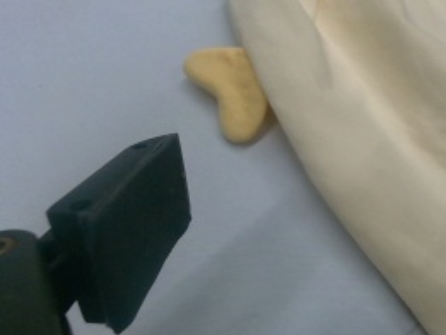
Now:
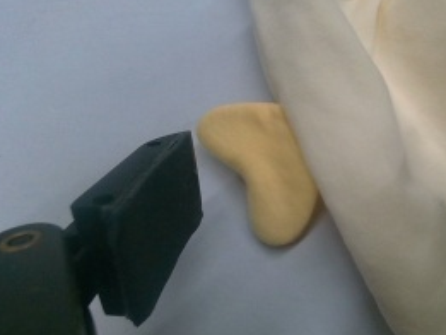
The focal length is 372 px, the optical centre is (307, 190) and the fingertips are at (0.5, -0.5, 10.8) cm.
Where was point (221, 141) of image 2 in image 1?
[199, 71]
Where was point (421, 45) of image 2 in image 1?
[348, 9]
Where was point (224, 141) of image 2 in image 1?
[202, 71]
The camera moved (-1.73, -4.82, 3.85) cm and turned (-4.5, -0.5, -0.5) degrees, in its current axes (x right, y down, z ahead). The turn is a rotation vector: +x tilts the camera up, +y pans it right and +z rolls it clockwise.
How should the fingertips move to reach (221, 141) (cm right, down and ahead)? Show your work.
Same point in image 1: (199, 71)
Lens distortion: small
Without the rotation = (199, 71) rotated by (4.5, 0.5, 0.5) degrees = (201, 37)
Disparity in y = 37 - 141 = -104 px
Pixels from centre = 37 - 190 = -153 px
Depth = (focal length × move down - pixels from centre × move ahead) / disparity = (372 × (-4.82) - (-153) × 3.85) / (-104) = (-1793.04 - (-589.05)) / (-104) = -1203.99 / (-104) = 11.6 cm
Right of the camera = (x - centre x) × depth / focal length = (221 - 307) × 11.6 / 372 = -2.7 cm
Down from the camera = (y - centre y) × depth / focal length = (141 - 190) × 11.6 / 372 = -1.5 cm
From the fingertips = (right, down, depth) - fingertips = (-2.7, -1.5, 11.6) - (0.5, -0.5, 10.8) = (-3.2, -1.0, 0.8) cm
Would closing now pinch that exact spot? maybe
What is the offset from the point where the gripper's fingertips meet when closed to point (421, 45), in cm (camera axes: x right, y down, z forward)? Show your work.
Same point in image 1: (348, 9)
Lens distortion: small
Without the rotation = (348, 9) rotated by (4.5, 0.5, 0.5) degrees = (355, -28)
Disparity in y = -28 - 45 = -73 px
Pixels from centre = -28 - 190 = -218 px
Depth = (focal length × move down - pixels from centre × move ahead) / disparity = (372 × (-4.82) - (-218) × 3.85) / (-73) = (-1793.04 - (-839.3)) / (-73) = -953.74 / (-73) = 13.1 cm
Right of the camera = (x - centre x) × depth / focal length = (421 - 307) × 13.1 / 372 = 4.0 cm
Down from the camera = (y - centre y) × depth / focal length = (45 - 190) × 13.1 / 372 = -5.1 cm
From the fingertips = (right, down, depth) - fingertips = (4.0, -5.1, 13.1) - (0.5, -0.5, 10.8) = (3.5, -4.6, 2.3) cm
Would closing now pinch that exact spot? no
